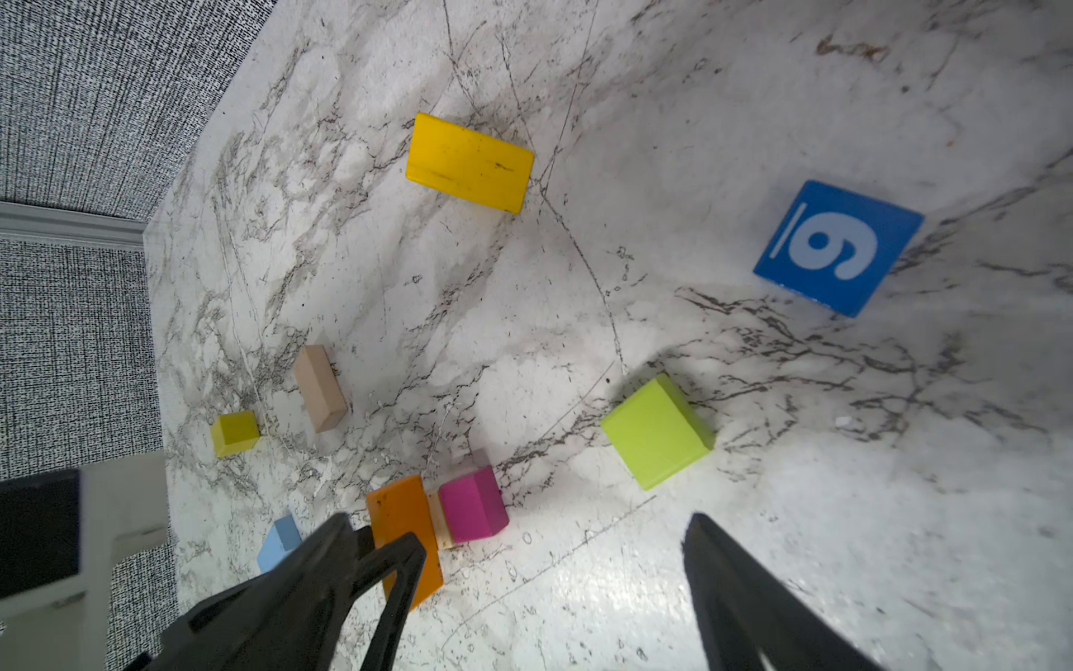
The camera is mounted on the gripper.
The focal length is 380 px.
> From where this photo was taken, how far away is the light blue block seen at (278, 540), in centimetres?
33.0 cm.
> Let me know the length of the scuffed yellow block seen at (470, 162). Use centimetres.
5.8 cm.
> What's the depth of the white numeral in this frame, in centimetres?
11.0 cm.
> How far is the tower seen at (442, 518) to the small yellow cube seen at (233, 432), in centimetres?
28.5 cm.
